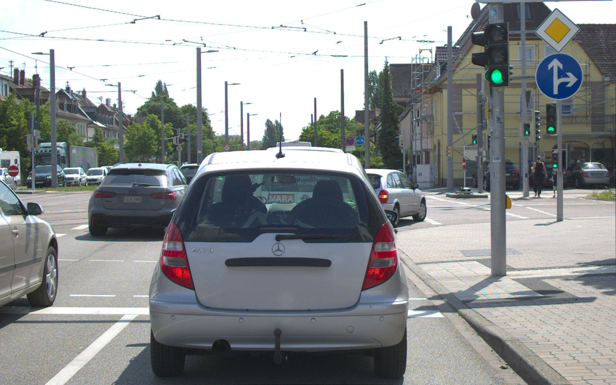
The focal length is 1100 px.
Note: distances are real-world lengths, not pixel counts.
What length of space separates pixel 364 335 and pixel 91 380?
199 cm

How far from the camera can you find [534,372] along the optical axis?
25.1 feet

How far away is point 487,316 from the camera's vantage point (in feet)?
33.9

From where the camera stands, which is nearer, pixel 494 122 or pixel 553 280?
pixel 553 280

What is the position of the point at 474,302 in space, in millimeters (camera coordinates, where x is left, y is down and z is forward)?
(-1806, 1203, 11738)

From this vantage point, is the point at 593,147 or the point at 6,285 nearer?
the point at 6,285

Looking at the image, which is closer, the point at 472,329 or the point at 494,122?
the point at 472,329

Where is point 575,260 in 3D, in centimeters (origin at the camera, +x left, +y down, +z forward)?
(-386, 102, 1572)

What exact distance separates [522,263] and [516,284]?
8.91ft

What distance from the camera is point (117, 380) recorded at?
759 cm

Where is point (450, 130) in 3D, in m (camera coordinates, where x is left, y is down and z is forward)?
(-8.99, -3.62, 68.46)

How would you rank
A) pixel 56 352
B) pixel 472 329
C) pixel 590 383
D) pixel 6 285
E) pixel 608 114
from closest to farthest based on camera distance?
1. pixel 590 383
2. pixel 56 352
3. pixel 6 285
4. pixel 472 329
5. pixel 608 114

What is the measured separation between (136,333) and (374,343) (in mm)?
3299

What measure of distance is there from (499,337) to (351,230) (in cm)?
258

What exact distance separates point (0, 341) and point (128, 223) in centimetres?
1189

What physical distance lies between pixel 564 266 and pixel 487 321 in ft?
16.9

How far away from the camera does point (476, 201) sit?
39033mm

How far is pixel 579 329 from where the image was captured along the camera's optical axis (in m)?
9.20

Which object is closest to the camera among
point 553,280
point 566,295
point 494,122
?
point 566,295

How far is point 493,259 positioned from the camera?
16.8 metres

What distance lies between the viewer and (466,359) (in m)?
8.41

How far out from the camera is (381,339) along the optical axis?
22.4 feet

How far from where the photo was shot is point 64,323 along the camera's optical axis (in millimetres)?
9975
